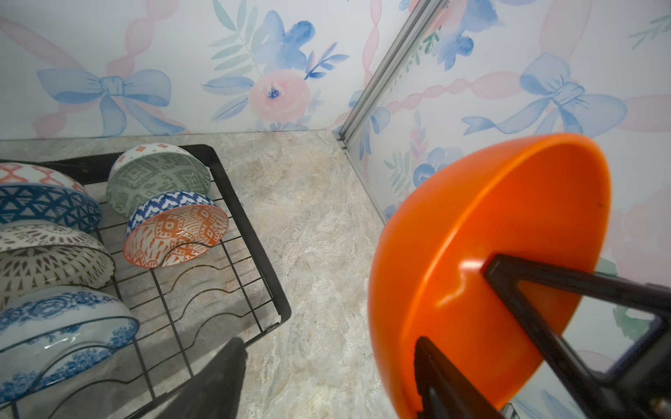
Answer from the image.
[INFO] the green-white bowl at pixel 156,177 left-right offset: left 255 mm
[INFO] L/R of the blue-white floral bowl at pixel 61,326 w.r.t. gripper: left
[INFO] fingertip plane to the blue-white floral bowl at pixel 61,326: 68 mm
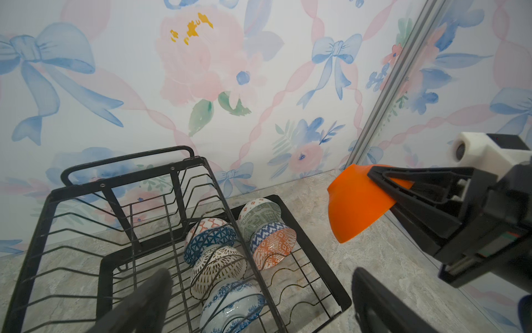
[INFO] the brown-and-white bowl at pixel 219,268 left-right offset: left 76 mm
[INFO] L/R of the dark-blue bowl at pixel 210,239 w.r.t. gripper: left
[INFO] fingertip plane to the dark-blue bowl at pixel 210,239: 218 mm
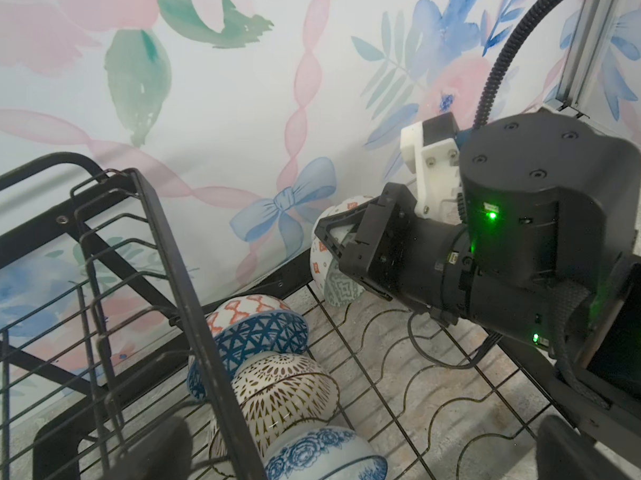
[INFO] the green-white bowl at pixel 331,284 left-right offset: left 28 mm
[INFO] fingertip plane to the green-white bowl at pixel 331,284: 225 mm
